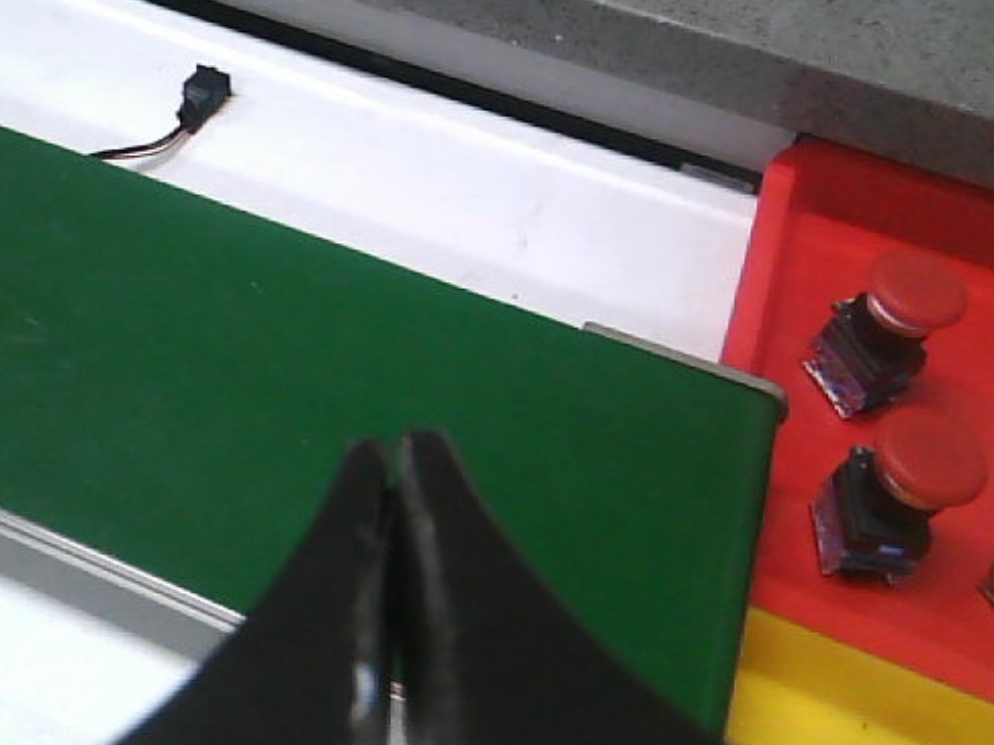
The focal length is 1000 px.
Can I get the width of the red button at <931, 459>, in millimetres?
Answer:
36 millimetres
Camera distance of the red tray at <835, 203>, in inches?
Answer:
About 20.0 inches.
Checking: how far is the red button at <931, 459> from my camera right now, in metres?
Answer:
That's 0.347 metres.
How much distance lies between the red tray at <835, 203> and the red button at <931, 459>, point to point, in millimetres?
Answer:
They're about 191 millimetres apart.
